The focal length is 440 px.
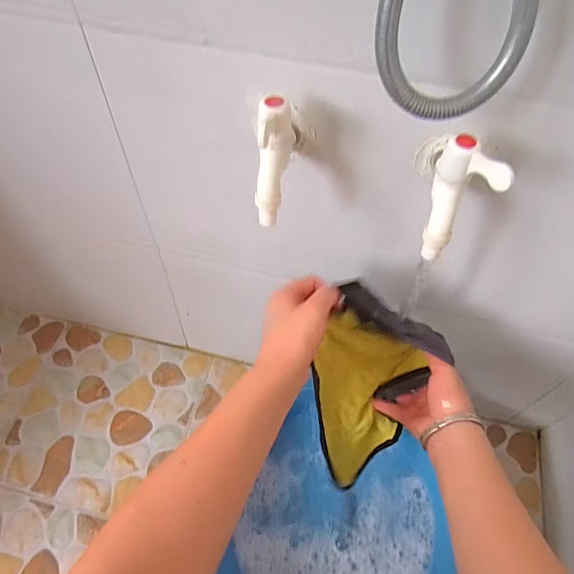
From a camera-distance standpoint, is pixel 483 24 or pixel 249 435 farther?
pixel 249 435

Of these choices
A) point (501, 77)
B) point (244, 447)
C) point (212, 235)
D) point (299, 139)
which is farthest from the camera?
point (212, 235)

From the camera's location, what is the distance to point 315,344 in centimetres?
39.5

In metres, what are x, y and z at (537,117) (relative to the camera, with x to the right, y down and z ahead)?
(0.191, -0.129, 0.336)

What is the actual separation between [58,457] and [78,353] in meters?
0.192

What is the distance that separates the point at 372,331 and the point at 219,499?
0.237 meters

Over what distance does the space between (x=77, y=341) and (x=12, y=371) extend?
124 millimetres

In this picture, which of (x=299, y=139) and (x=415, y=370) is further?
(x=415, y=370)

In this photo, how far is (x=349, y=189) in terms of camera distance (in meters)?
0.443

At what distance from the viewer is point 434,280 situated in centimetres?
51.3

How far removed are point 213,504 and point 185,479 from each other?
31mm

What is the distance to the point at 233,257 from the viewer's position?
62.6cm

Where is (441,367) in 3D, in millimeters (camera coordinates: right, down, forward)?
(161, 84, 458)

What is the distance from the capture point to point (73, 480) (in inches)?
28.63

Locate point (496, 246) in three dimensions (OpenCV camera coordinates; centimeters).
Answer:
(21.6, -4.2, 45.5)

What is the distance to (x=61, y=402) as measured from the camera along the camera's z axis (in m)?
0.792

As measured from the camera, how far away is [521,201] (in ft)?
1.320

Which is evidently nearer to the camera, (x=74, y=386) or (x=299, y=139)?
(x=299, y=139)

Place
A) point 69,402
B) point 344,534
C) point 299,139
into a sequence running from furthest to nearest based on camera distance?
point 69,402 → point 344,534 → point 299,139

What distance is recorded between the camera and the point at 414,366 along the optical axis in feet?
1.726

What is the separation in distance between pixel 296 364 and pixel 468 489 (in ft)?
0.610

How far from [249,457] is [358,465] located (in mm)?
359

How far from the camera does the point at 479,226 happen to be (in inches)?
17.17
